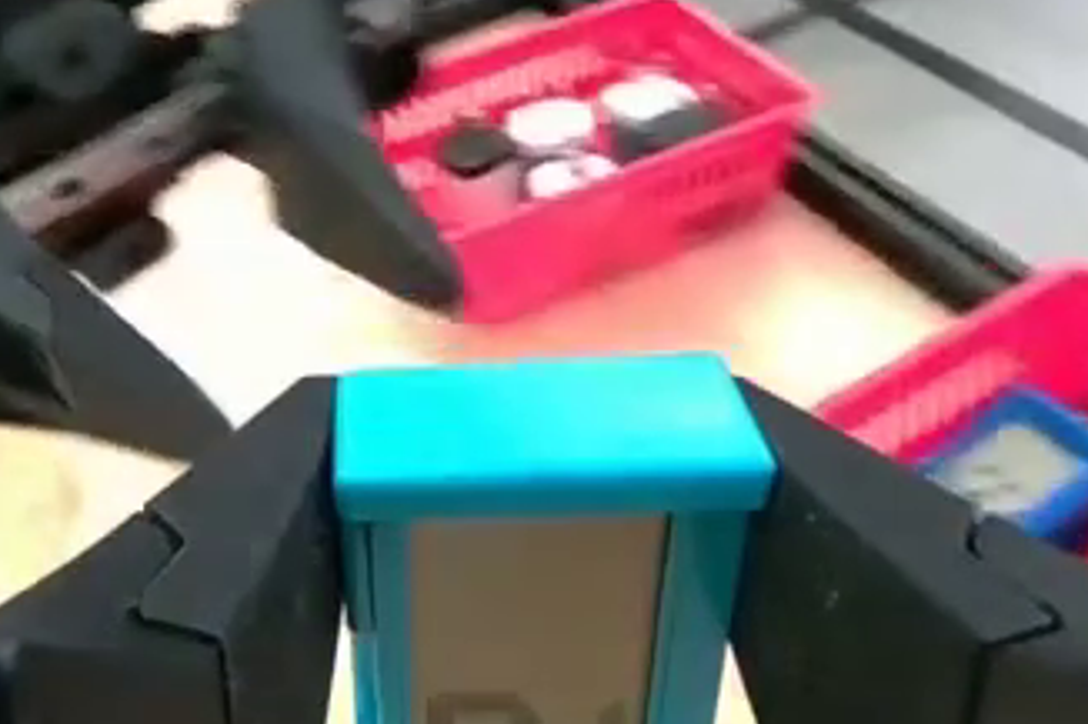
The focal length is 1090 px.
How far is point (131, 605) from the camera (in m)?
0.06
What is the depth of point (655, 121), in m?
0.43
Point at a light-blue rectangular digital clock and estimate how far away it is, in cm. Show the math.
Position in the image: (555, 482)
Endpoints: (348, 592), (732, 592)
Apparent span = 732 - 348 = 384 px
Actual span ≈ 3.3 cm
Distance from the camera = focal length × actual span / apparent span = 1090 × 3.3 / 384 = 9.4 cm
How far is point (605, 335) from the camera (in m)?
0.40
